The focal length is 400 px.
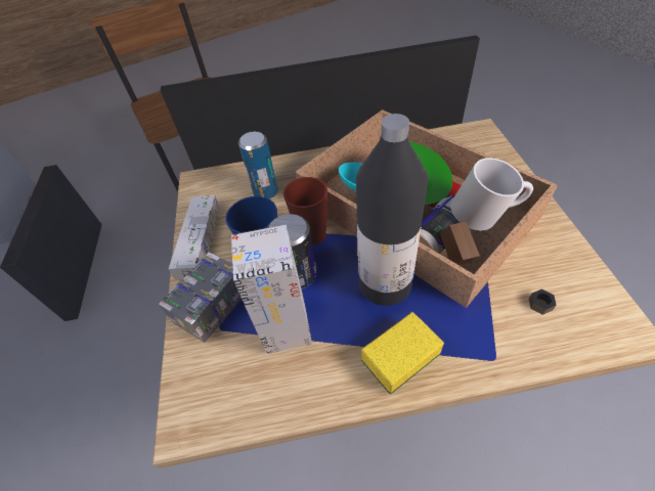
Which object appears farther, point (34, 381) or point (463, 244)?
point (34, 381)

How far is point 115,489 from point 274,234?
134.5cm

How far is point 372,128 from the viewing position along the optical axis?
0.85m

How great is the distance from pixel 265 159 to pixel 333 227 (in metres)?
0.18

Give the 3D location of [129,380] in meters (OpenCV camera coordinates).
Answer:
(-0.780, 0.530, 1.571)

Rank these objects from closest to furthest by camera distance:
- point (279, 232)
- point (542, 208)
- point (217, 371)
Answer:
point (279, 232) < point (217, 371) < point (542, 208)

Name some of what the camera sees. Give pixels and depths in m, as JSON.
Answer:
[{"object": "bottle", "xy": [389, 214], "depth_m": 0.478}, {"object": "mug", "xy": [484, 202], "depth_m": 0.602}, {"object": "nut", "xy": [546, 298], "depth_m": 0.620}, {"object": "can", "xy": [258, 164], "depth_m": 0.744}]

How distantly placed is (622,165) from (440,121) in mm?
1625

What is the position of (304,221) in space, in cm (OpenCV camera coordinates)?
(-3.5, -3.7, 60.5)

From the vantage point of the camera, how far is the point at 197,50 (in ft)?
6.61

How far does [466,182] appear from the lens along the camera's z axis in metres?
0.62

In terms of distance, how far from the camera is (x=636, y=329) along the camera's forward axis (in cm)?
58.5

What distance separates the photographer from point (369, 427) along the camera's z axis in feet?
4.57

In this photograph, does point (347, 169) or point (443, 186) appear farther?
point (347, 169)

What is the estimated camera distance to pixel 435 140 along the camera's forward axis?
0.80 m

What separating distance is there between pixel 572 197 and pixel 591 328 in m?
1.68

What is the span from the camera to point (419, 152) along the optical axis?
0.76 metres

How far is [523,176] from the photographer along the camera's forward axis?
0.71 metres
